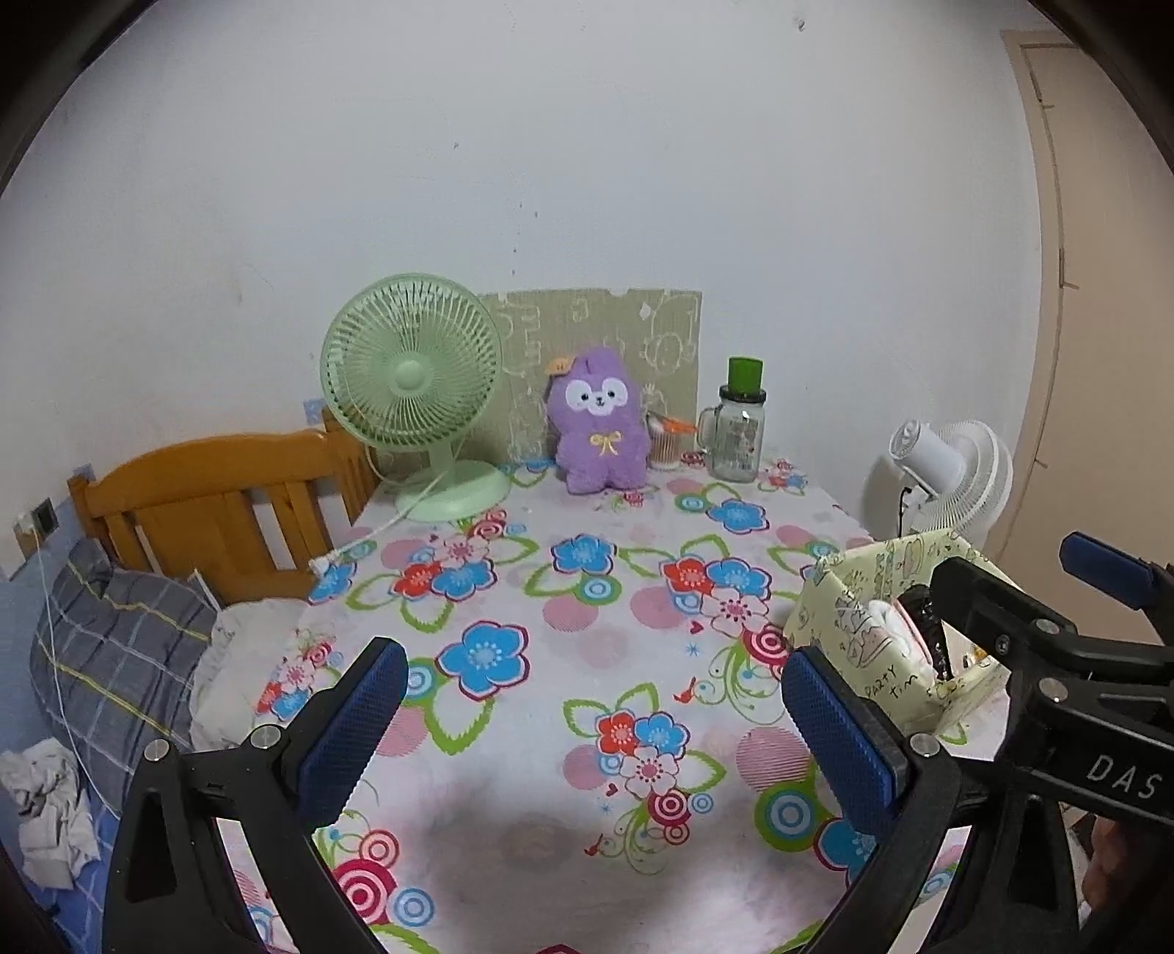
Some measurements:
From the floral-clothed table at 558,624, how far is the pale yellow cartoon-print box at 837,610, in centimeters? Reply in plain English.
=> The estimated distance from the pale yellow cartoon-print box at 837,610 to the floral-clothed table at 558,624 is 24.9 cm.
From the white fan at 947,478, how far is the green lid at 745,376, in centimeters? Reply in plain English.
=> The estimated distance from the green lid at 745,376 to the white fan at 947,478 is 49.7 cm.
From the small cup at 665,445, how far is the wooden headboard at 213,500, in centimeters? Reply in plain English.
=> The estimated distance from the wooden headboard at 213,500 to the small cup at 665,445 is 86.5 cm.
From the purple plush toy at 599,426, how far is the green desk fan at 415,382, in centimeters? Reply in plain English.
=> The estimated distance from the green desk fan at 415,382 to the purple plush toy at 599,426 is 27.0 cm.
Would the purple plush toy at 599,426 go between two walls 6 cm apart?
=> no
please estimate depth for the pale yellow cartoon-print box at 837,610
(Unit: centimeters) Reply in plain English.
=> The z-distance from the camera to the pale yellow cartoon-print box at 837,610 is 29.5 cm.
